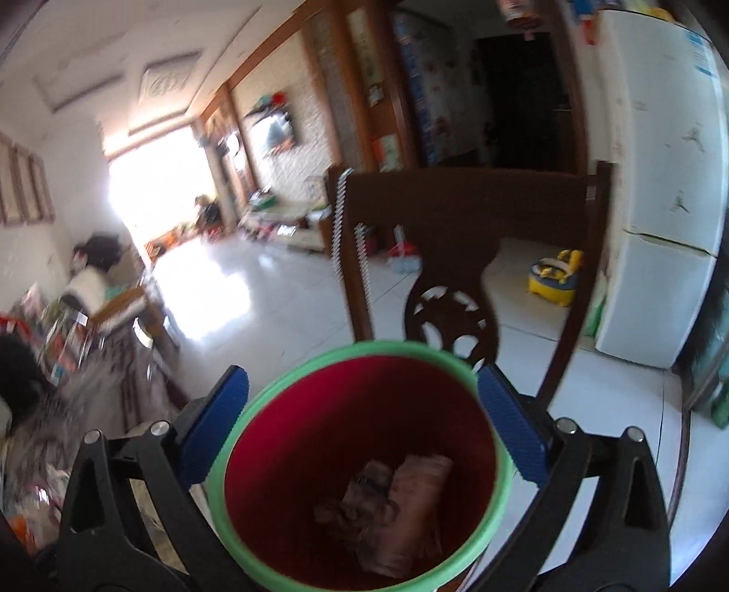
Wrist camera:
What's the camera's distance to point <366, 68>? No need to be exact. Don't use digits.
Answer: One hundred sixty centimetres.
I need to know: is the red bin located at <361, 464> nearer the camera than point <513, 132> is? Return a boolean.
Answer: True
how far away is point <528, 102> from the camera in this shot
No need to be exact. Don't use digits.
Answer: Two hundred thirty centimetres.
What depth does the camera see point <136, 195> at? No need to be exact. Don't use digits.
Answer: Three hundred forty centimetres.
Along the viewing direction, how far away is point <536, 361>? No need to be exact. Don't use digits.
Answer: One hundred eleven centimetres.
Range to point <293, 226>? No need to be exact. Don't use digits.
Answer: Two hundred eighty-two centimetres.
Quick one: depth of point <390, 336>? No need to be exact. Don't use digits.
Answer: One hundred fifty centimetres.
